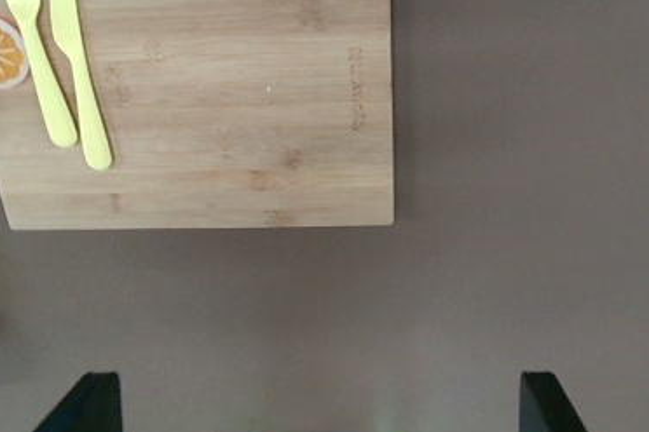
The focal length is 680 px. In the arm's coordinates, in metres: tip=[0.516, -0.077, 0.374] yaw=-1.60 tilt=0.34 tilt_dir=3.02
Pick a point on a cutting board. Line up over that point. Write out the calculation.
Cutting board: at (241, 46)
Spot straight below the gripper: (365, 10)
Offset right in the image: about -0.093 m
Offset up in the image: about -0.026 m
Image right, in the arm's axes = (cos(yaw), sin(yaw)) = (cos(-1.60), sin(-1.60)) = (-0.029, -1.000)
Image up, in the arm's axes = (-sin(yaw), cos(yaw)) = (1.000, -0.029)
Move = offset right * image right + offset up * image up = -0.093 * (-0.029, -1.000) + (-0.026) * (1.000, -0.029) = (-0.023, 0.094) m
Goal = tip + move = (0.516, -0.077) + (-0.023, 0.094) = (0.493, 0.017) m
Distance to move = sqrt((-0.023)^2 + 0.094^2) = 0.097 m
Lined up before the move (within 0.02 m)? 0.097 >= 0.02, so no
